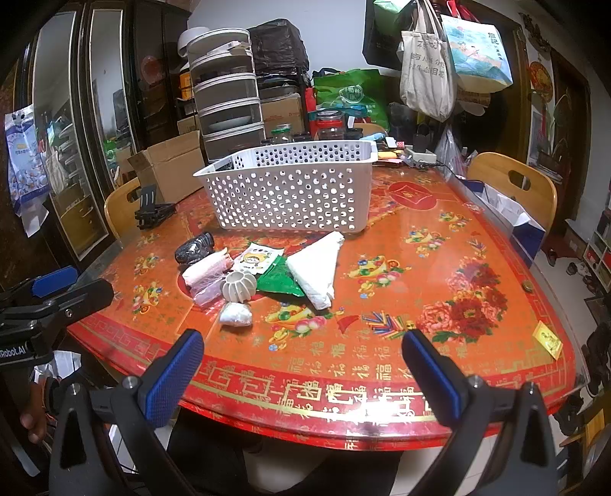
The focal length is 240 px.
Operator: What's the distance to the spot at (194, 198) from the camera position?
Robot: Around 63.9 centimeters
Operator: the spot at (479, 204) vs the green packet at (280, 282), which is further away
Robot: The spot at (479, 204)
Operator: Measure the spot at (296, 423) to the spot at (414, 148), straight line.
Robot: Around 87.3 centimeters
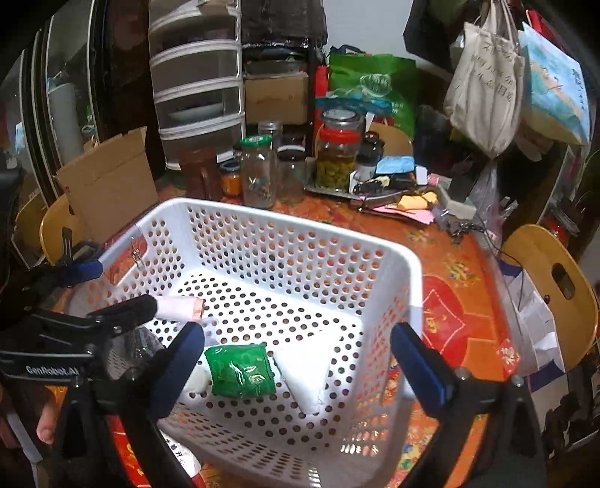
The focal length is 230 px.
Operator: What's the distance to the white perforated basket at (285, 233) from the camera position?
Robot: Around 24.4 centimeters
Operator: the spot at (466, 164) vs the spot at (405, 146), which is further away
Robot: The spot at (405, 146)
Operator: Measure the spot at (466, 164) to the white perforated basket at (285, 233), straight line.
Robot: Around 77.4 centimeters
